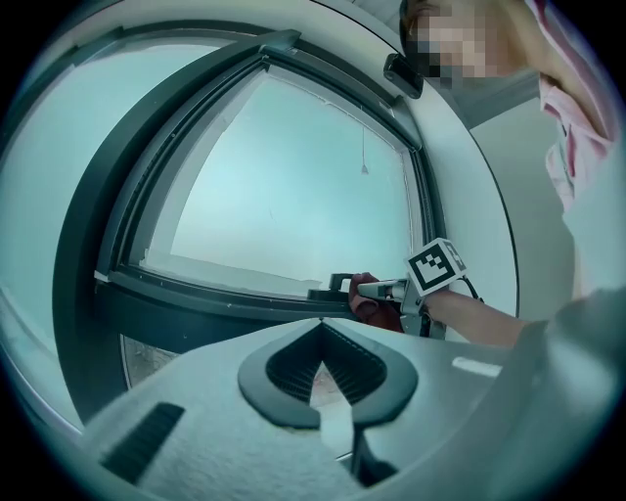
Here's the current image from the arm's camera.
Tell me the distance from the viewpoint to point (328, 348). -> 9.4 cm
Tell me the distance from the viewpoint to point (440, 261). -> 17.0 cm
Tell me the distance from the viewpoint to point (410, 239). -> 54.2 cm
Tell me the distance from the viewpoint to point (219, 322). -> 17.5 cm
Tell me the distance from the viewpoint to point (398, 248). -> 49.4 cm
Tell me the distance from the viewpoint to point (407, 150). -> 60.2 cm
